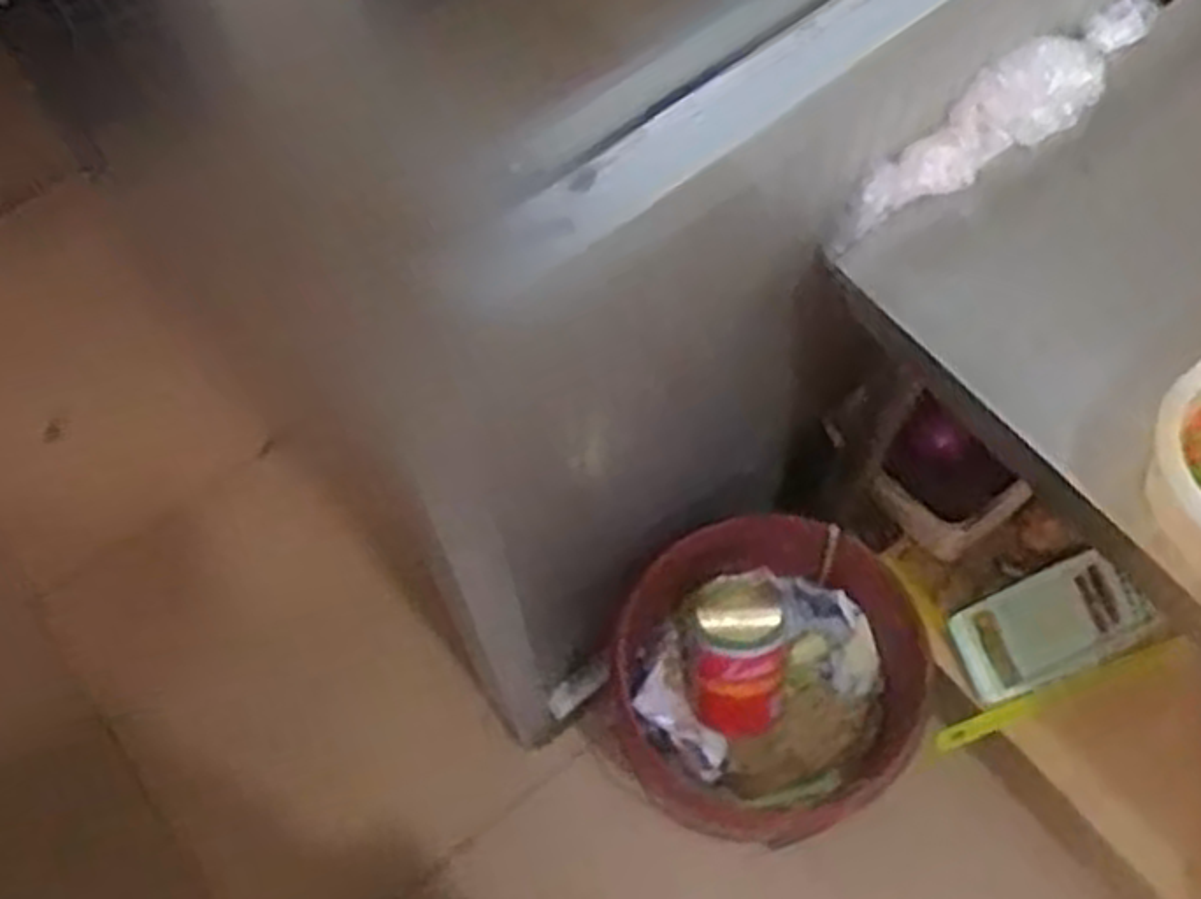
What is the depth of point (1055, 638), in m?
1.310
